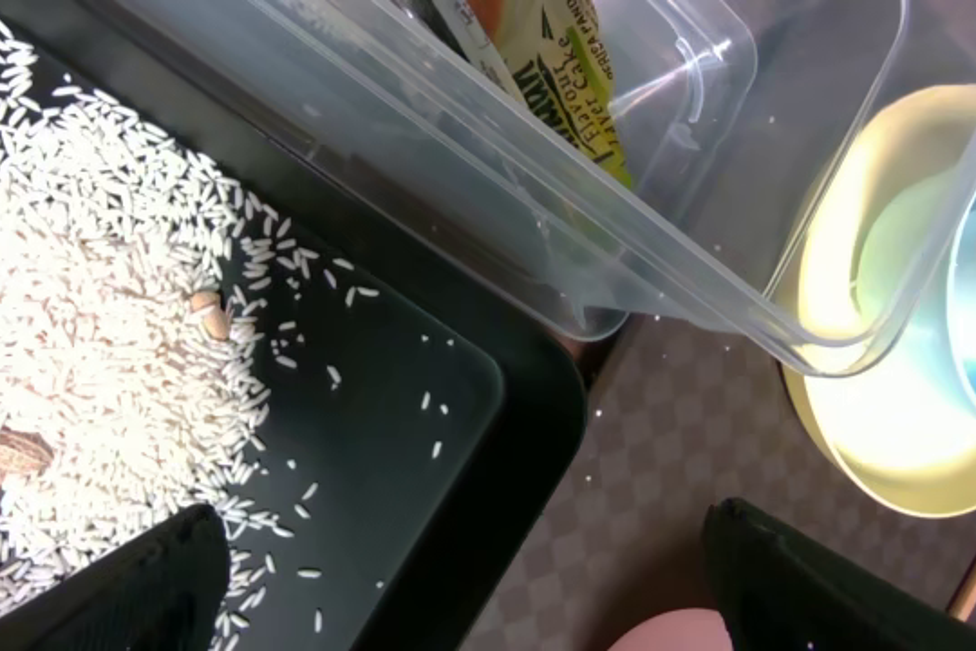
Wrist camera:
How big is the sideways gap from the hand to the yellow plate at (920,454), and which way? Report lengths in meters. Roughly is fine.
0.21 meters to the right
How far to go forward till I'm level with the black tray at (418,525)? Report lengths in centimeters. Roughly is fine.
about 8 centimeters
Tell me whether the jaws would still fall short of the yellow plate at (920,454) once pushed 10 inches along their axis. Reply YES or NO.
NO
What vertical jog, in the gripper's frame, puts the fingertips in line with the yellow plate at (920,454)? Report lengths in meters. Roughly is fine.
0.10 meters down
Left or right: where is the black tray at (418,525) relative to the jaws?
left
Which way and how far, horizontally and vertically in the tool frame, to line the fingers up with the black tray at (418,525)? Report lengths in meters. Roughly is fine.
0.01 meters to the left / 0.08 meters down
